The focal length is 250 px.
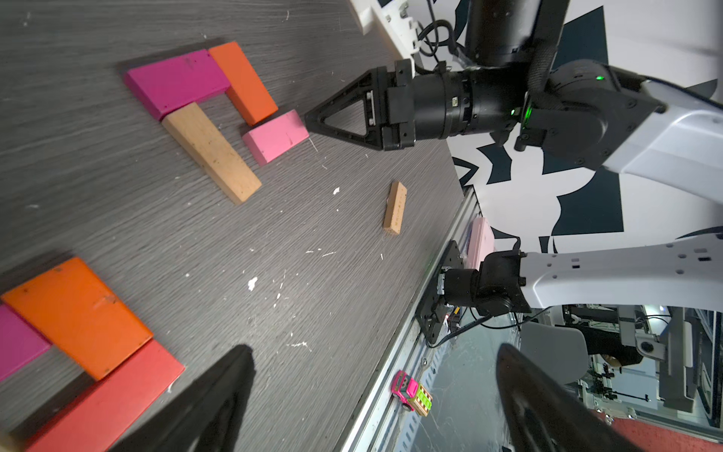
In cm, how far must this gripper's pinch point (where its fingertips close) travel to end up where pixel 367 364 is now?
25.6

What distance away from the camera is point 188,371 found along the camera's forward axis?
18.2 centimetres

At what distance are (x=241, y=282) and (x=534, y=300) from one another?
1.250 feet

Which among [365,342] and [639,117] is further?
[365,342]

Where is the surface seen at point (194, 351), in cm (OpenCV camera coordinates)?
(-12.8, 9.3, 18.6)

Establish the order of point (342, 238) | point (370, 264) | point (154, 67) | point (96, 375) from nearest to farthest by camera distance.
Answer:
point (96, 375), point (154, 67), point (342, 238), point (370, 264)

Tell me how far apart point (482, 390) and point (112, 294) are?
2.229 feet

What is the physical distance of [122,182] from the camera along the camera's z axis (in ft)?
0.55

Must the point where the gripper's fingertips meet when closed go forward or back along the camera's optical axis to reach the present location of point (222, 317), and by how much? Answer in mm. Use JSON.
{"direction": "forward", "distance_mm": 107}

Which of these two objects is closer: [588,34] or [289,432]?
[289,432]

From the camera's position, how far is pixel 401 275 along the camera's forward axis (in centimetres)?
39.8

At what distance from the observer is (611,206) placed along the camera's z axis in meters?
0.55

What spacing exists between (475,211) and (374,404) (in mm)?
514

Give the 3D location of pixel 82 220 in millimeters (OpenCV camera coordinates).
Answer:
(-172, 2, 151)

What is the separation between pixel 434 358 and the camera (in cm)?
43.2

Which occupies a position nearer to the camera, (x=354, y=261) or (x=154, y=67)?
(x=154, y=67)

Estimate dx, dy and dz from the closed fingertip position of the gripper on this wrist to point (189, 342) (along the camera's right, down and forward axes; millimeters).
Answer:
(-131, 35, 88)

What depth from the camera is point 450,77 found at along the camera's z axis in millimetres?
224

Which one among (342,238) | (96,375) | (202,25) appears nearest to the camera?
(96,375)

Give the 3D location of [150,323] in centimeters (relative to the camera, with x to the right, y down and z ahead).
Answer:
(-14.7, 6.7, 16.9)

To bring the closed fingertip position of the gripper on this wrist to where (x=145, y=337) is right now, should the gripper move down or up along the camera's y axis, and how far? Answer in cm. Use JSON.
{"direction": "down", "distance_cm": 1.9}

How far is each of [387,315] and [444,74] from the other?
0.941 ft

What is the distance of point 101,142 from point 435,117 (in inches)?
9.64

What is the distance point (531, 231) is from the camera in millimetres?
666

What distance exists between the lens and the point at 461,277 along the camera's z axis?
1.454 ft

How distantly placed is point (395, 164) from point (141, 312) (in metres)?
0.35

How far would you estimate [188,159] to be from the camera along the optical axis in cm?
19.7
